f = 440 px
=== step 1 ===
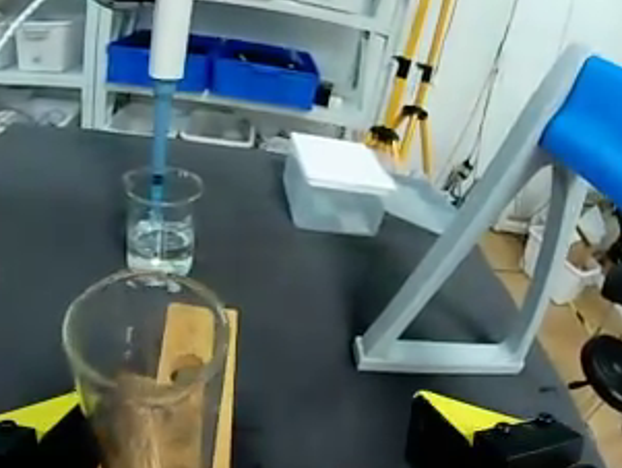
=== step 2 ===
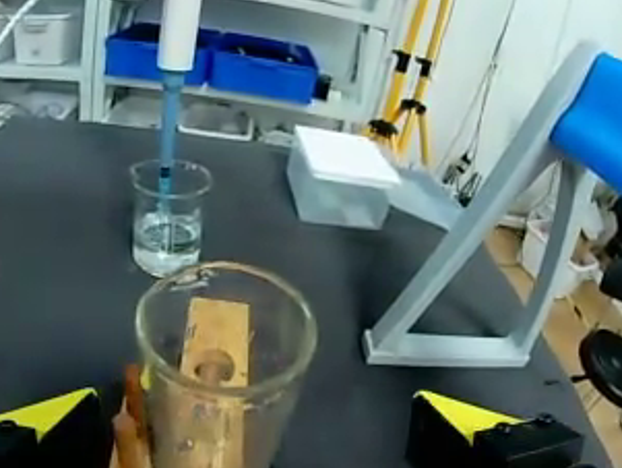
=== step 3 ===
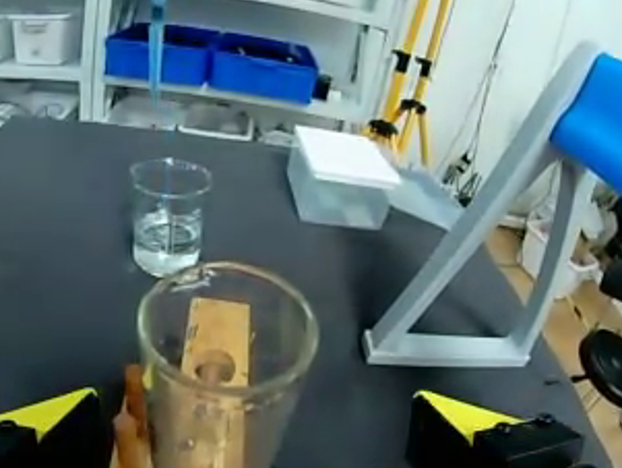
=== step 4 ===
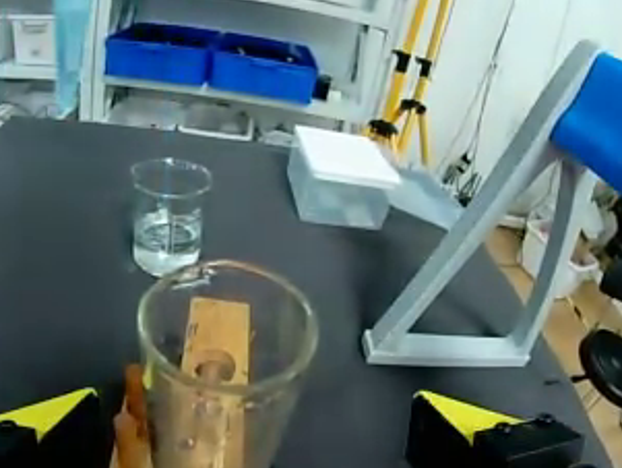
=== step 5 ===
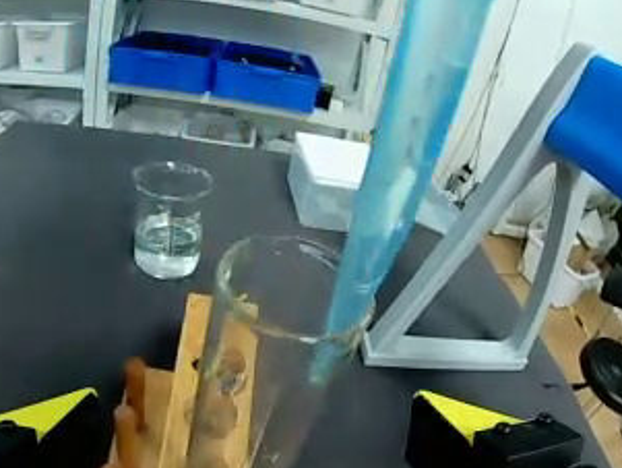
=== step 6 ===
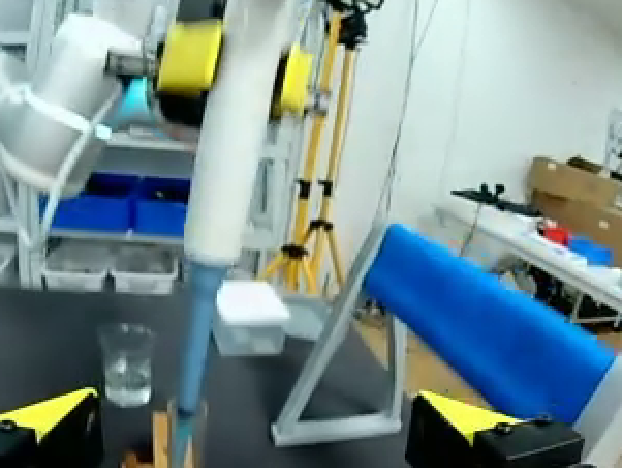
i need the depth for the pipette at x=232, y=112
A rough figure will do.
~0.16 meters
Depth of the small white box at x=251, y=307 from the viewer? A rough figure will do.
~0.65 meters
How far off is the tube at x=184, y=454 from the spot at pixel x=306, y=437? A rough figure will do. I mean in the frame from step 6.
~0.30 meters
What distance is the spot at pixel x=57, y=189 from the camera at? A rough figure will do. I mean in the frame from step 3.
~0.42 meters
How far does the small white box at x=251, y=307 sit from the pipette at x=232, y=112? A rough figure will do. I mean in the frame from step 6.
~0.52 meters
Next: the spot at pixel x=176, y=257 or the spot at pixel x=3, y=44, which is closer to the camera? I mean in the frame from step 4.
The spot at pixel x=176, y=257
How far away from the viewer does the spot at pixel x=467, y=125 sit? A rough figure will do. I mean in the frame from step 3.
~2.43 meters
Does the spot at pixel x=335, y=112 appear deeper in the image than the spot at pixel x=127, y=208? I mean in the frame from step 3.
Yes
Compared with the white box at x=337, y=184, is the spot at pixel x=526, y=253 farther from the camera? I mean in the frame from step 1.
Yes
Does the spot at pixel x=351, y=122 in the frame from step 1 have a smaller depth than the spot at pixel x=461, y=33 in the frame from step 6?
Yes
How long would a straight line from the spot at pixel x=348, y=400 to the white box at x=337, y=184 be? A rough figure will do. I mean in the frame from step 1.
~0.23 meters
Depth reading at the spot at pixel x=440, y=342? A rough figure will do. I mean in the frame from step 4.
~0.35 meters
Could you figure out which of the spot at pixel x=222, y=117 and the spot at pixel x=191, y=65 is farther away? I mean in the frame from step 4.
The spot at pixel x=222, y=117
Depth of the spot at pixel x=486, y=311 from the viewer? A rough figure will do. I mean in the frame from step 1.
~0.43 meters
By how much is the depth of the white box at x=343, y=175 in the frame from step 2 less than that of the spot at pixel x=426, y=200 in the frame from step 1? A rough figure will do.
0.08 meters
